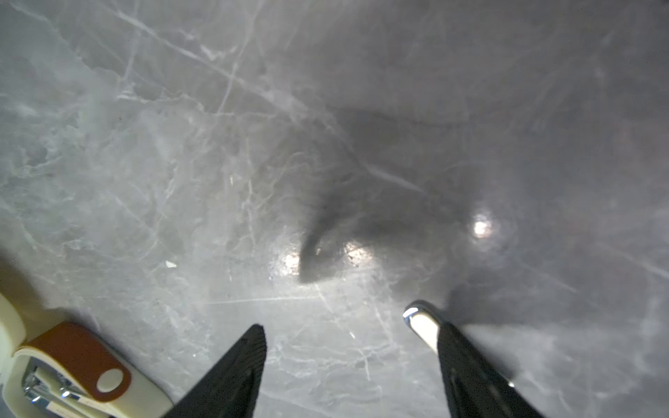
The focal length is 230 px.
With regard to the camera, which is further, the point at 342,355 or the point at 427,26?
the point at 342,355

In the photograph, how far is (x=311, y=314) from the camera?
11.8cm

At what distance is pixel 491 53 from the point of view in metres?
0.072

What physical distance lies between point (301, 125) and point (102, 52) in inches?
3.45

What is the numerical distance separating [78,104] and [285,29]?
0.103 meters

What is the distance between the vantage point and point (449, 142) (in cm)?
8.2

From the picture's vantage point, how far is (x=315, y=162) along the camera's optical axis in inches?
3.67

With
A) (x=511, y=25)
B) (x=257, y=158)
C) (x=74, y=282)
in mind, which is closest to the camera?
(x=511, y=25)

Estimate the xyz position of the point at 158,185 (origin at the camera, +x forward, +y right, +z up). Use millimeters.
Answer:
(111, -86, 9)

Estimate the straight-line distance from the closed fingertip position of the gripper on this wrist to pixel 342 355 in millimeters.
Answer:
36

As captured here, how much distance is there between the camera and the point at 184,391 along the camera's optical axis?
0.528 feet

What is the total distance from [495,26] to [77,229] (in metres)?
0.212

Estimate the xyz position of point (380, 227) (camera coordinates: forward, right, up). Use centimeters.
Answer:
(9.7, 1.7, -0.9)

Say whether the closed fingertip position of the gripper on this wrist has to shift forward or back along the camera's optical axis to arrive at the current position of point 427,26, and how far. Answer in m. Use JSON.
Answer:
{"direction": "back", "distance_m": 0.022}

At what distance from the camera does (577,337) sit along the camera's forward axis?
0.096 metres

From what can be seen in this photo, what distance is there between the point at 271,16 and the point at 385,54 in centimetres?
4.1

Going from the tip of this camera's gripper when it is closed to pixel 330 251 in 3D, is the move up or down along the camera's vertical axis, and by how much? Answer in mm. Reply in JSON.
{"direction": "up", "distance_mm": 31}

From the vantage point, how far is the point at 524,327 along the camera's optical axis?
0.326 ft

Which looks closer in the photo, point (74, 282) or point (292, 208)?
point (292, 208)

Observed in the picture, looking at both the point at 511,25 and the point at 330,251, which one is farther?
the point at 330,251

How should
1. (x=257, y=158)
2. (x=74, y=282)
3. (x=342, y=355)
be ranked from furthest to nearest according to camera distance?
(x=74, y=282), (x=342, y=355), (x=257, y=158)

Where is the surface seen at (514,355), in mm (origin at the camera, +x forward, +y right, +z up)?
(104, 77, -62)

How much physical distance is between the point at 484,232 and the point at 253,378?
11.0 cm

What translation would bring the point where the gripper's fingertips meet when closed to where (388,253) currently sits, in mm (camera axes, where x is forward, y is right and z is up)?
(5, 20, 32)

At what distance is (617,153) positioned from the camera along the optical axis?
0.075 m

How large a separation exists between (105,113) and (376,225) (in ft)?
0.420

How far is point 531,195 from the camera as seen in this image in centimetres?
8.3
